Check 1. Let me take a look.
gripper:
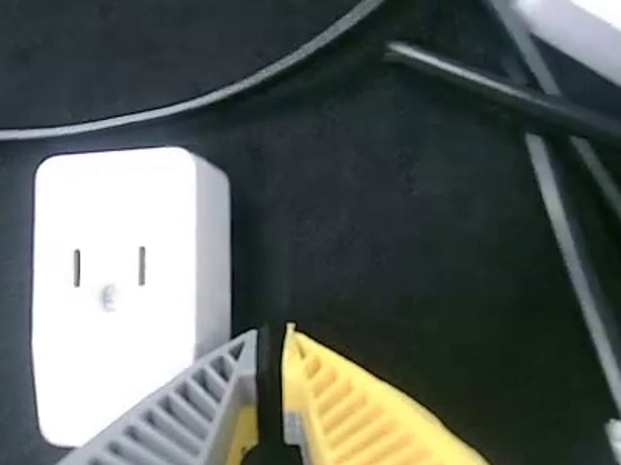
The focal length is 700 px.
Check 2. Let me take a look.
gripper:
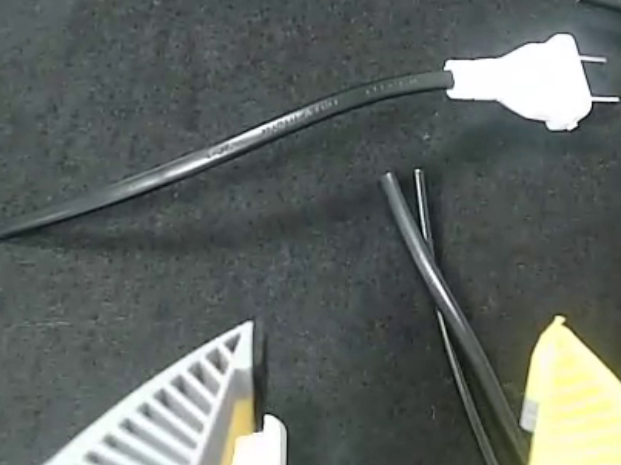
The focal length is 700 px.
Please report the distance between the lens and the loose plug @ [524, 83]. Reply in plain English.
Along the camera's viewing axis, the loose plug @ [524, 83] is 18 centimeters out.
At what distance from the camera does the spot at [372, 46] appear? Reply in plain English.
From the viewpoint of this photo, the spot at [372, 46] is 20 centimeters away.
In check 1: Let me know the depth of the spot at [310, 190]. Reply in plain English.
The camera sees the spot at [310, 190] at a depth of 13 centimeters.
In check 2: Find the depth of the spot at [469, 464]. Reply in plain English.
Relative to the camera, the spot at [469, 464] sits at a depth of 17 centimeters.
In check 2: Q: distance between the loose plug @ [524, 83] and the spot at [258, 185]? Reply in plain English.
Measured point to point, the loose plug @ [524, 83] and the spot at [258, 185] are 7 centimeters apart.
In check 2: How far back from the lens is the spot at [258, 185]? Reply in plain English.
In camera coordinates, the spot at [258, 185] has a depth of 19 centimeters.
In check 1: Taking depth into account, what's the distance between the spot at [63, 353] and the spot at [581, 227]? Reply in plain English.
As the crow flies, the spot at [63, 353] to the spot at [581, 227] is 9 centimeters.
